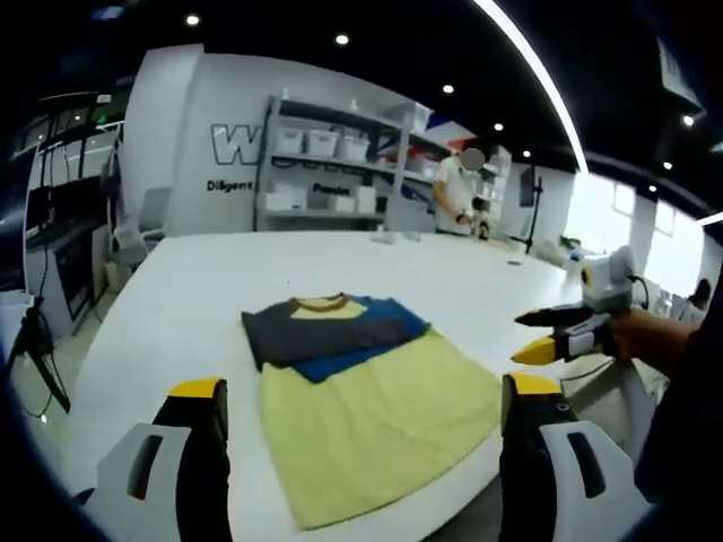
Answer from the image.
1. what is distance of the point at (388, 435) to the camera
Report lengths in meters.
approx. 0.237m
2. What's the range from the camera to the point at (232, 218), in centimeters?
approx. 235.0cm
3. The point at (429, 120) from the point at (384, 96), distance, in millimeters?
approx. 995mm
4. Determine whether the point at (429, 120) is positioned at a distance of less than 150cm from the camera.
no
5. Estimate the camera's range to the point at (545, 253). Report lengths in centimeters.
approx. 246.4cm
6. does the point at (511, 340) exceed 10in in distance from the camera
yes
